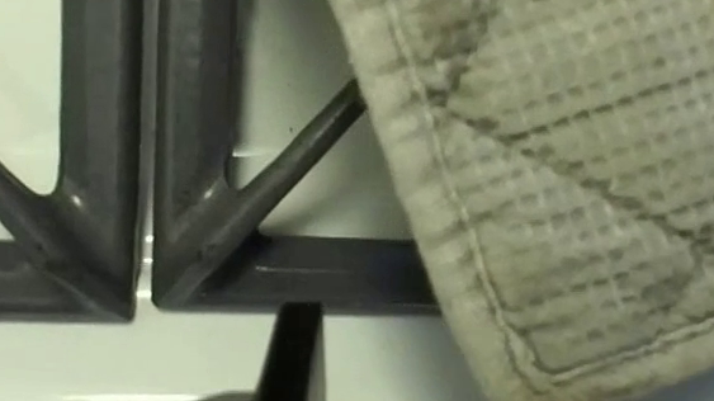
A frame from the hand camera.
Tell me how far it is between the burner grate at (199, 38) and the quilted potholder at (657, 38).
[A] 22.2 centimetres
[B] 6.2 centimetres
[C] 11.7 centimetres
[C] 11.7 centimetres
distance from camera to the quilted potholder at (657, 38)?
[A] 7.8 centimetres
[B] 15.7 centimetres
[B] 15.7 centimetres
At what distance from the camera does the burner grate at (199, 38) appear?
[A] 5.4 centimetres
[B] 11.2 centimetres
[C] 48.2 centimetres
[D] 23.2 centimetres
[D] 23.2 centimetres
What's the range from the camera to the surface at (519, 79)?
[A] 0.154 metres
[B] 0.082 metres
[A] 0.154 metres
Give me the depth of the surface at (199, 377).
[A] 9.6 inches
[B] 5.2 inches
[A] 9.6 inches
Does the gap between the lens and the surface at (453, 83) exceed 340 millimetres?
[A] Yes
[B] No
[B] No
